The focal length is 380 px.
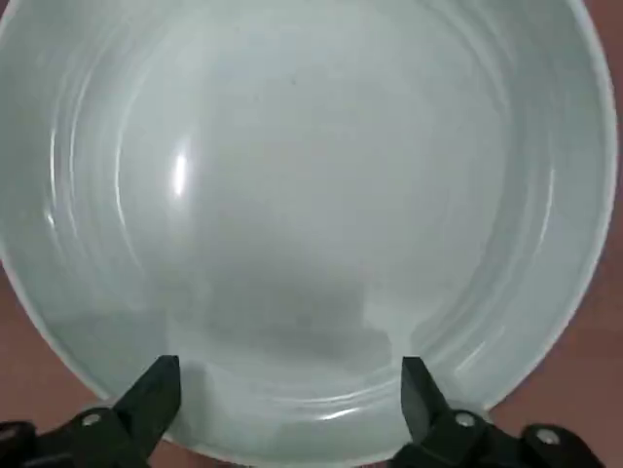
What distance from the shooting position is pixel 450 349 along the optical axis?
6.06 inches

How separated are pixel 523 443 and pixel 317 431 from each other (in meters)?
0.08

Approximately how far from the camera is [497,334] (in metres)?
0.15

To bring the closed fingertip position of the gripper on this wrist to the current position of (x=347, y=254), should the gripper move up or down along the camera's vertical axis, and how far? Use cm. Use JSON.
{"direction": "up", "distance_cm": 4.4}

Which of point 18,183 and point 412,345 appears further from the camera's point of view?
point 412,345

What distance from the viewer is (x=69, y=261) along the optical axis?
0.464 feet

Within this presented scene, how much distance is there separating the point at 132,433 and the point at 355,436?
86mm

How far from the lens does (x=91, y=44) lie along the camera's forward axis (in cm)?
12.8

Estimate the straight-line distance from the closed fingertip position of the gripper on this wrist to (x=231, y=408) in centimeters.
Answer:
3.1

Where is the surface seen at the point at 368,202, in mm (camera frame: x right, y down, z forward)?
(21, -14, 147)

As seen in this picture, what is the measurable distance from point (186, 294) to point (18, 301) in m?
0.07

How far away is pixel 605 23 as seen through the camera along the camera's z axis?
13.0 cm

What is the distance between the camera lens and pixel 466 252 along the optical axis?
0.489 ft

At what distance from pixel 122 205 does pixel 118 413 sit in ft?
0.26

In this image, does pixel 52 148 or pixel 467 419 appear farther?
pixel 52 148

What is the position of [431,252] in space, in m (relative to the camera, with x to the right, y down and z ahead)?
(0.047, 0.005, 0.150)

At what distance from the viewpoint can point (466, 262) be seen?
15.0cm

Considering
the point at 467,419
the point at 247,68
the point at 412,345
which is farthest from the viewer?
the point at 412,345

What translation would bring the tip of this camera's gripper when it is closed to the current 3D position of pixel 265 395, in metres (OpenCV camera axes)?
(-0.012, 0.015, 0.002)

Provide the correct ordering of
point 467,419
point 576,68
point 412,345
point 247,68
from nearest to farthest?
point 467,419, point 576,68, point 247,68, point 412,345

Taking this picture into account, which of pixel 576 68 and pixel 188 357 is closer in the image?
pixel 576 68

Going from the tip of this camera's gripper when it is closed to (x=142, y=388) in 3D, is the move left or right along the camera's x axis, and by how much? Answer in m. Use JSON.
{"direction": "left", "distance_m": 0.044}

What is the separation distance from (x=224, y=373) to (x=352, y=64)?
13.2cm

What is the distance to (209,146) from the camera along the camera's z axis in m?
0.14

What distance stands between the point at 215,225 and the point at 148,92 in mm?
55

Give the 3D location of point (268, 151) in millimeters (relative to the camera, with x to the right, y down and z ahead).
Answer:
(-17, -33, 143)

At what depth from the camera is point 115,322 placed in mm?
148
